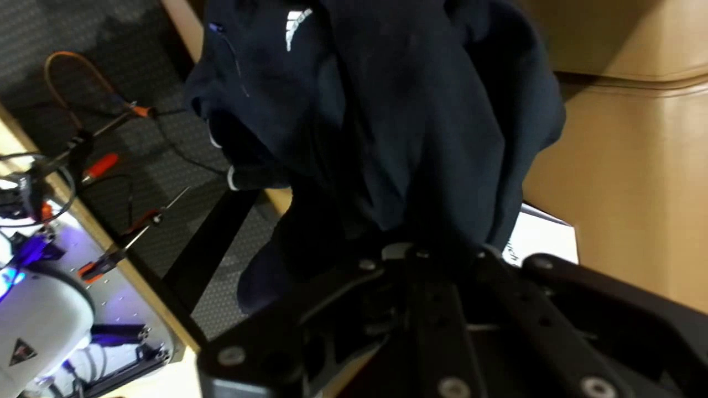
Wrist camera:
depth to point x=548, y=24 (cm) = 47.3
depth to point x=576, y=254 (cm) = 61.0
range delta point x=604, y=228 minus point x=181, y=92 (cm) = -75.3
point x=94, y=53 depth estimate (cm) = 126.5
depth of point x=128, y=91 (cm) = 131.9
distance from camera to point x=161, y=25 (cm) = 119.7
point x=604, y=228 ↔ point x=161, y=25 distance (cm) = 124.8
